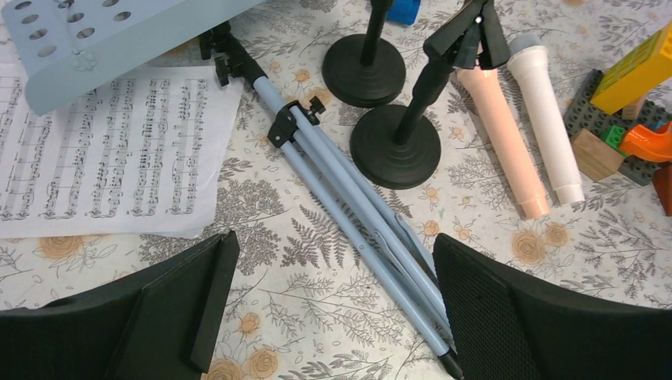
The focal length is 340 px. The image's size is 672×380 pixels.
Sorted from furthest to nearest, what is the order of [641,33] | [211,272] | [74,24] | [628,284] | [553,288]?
[641,33], [628,284], [74,24], [211,272], [553,288]

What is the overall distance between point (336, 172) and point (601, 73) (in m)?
0.424

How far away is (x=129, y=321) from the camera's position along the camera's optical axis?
0.074m

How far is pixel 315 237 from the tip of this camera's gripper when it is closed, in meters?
0.226

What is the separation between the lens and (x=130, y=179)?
37.3cm

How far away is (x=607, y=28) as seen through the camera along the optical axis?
0.525 metres

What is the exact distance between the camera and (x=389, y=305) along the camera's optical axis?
35.6 cm

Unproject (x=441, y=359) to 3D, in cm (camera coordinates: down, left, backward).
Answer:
(16.4, -10.2, -33.4)

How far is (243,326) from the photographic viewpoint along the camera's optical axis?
33.6 centimetres

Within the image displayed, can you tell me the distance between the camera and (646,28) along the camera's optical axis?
1.750 feet

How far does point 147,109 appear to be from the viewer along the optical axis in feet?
1.322

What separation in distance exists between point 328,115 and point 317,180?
96mm

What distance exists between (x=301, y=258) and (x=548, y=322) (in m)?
0.310

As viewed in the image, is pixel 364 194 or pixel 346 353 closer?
pixel 346 353

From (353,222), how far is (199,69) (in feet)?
0.896

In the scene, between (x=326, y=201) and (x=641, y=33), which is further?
(x=641, y=33)

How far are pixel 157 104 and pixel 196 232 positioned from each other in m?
0.169

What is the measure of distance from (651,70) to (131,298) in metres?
0.539

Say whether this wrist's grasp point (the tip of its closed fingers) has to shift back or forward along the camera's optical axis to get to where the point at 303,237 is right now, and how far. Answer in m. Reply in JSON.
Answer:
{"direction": "forward", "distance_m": 0.222}

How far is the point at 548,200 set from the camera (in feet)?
1.362

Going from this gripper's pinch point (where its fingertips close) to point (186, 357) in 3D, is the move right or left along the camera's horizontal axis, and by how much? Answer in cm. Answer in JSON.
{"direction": "left", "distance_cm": 4.3}

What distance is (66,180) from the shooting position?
0.367 m

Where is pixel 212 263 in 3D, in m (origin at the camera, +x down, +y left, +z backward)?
(0.025, 0.045, -0.122)

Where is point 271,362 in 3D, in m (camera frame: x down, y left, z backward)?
(0.163, 0.064, -0.328)

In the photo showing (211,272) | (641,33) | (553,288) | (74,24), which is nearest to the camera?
(553,288)

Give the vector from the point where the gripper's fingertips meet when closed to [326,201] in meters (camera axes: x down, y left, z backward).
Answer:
(-0.010, 0.010, -0.231)

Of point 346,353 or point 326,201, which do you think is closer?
point 346,353
